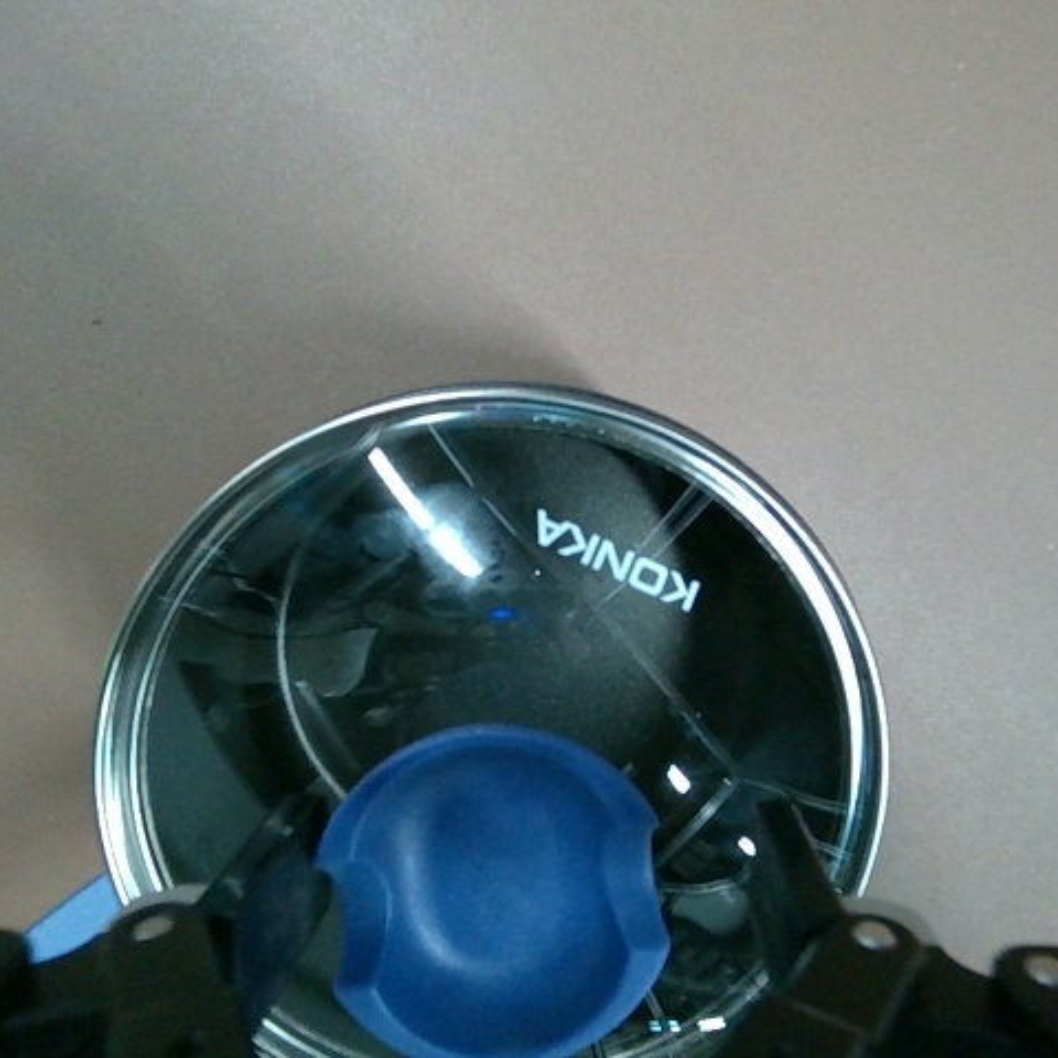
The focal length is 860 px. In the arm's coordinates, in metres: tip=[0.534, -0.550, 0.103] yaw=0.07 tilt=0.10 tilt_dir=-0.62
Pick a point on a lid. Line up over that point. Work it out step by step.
Lid: at (530, 556)
Where the gripper would land: (539, 861)
Offset right in the image ≈ -0.001 m
Offset up in the image ≈ 0.049 m
Image right, in the arm's axes = (cos(yaw), sin(yaw)) = (cos(0.07), sin(0.07)) = (0.998, 0.070)
Image up, in the arm's axes = (-sin(yaw), cos(yaw)) = (-0.070, 0.998)
Move = offset right × image right + offset up × image up = -0.001 × (0.998, 0.070) + 0.049 × (-0.070, 0.998) = (-0.004, 0.049) m
New position = tip + move = (0.534, -0.550) + (-0.004, 0.049) = (0.530, -0.501) m
Distance to move = √((-0.004)² + 0.049²) = 0.049 m
Lined up already (within 0.02 m)? 0.049 ≥ 0.02, so no
